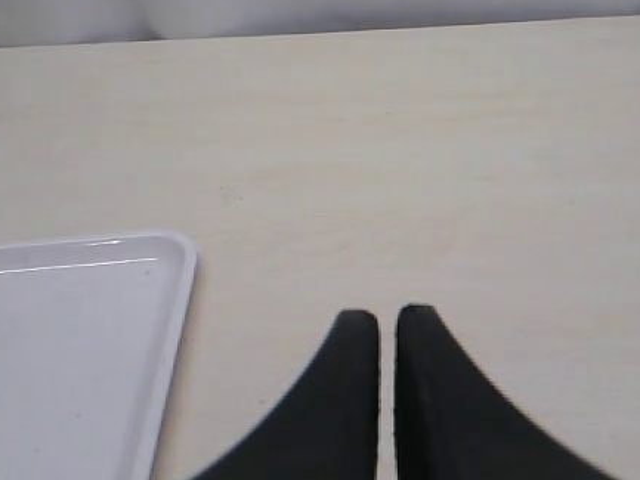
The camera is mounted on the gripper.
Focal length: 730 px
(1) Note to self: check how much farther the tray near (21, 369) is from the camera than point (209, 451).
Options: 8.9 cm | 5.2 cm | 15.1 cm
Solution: 5.2 cm
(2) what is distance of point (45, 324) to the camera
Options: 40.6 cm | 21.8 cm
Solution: 40.6 cm
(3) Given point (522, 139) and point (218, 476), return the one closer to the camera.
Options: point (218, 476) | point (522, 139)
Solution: point (218, 476)
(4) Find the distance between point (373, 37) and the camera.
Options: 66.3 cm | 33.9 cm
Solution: 66.3 cm
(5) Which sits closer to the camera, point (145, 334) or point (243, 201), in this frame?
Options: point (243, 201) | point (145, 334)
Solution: point (145, 334)
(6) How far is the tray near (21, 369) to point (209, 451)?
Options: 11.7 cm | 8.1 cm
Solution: 11.7 cm
